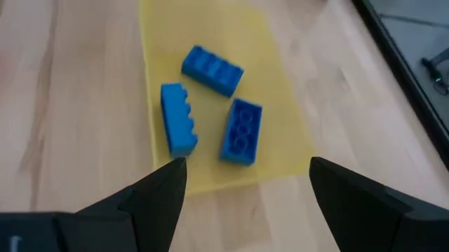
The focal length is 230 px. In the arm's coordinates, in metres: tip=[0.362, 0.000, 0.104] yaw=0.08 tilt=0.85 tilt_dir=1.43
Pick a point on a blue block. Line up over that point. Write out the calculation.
Blue block: at (206, 67)
Going straight down, the gripper lands at: (207, 201)
Error right in the image ≈ -0.010 m
Error up in the image ≈ 0.134 m
Image right, in the arm's axes = (cos(yaw), sin(yaw)) = (cos(0.08), sin(0.08)) = (0.997, 0.080)
Image up, in the arm's axes = (-sin(yaw), cos(yaw)) = (-0.080, 0.997)
Move = error right × image right + error up × image up = -0.010 × (0.997, 0.080) + 0.134 × (-0.080, 0.997) = (-0.021, 0.133) m
Target = tip + move = (0.362, 0.000) + (-0.021, 0.133) = (0.341, 0.133) m
Length of the move = √((-0.021)² + 0.133²) = 0.135 m
Lined up before the move (within 0.02 m)? 0.135 ≥ 0.02, so no
